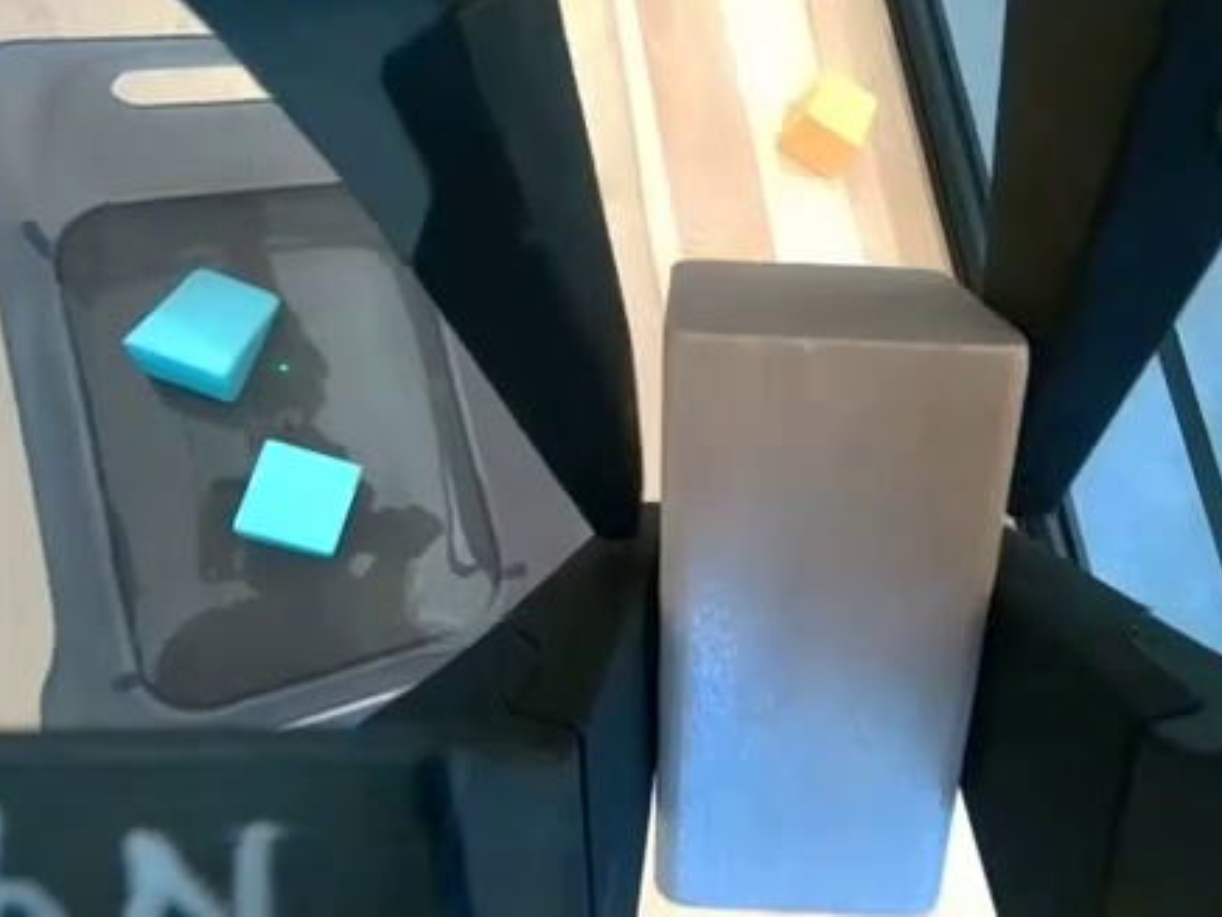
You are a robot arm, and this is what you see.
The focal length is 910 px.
Input: If someone wrongly assumed the small teal block @ (197, 340) and the orange block @ (825, 130) were equally far from the camera, would they overestimate or underestimate how big the small teal block @ (197, 340) is compared with the orange block @ (825, 130)? Answer in JSON.
Output: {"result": "overestimate"}
Input: If the lens is focused on the small teal block @ (197, 340), should I tell the photographer to turn the focus nearer or farther to sharpen the orange block @ (825, 130)? Answer in JSON.
Output: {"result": "farther"}
Input: If the robot was trying to centre the orange block @ (825, 130), did its aim overshoot to the right? Answer in JSON.
Output: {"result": "no"}
Input: If the screen darkens row by row starting at the top, which of the small teal block @ (197, 340) or the orange block @ (825, 130) goes dark first? Answer in JSON.
Output: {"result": "the orange block"}
Input: Should the camera swing right or left to bring the orange block @ (825, 130) toward the centre of the view? Answer in JSON.
Output: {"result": "right"}
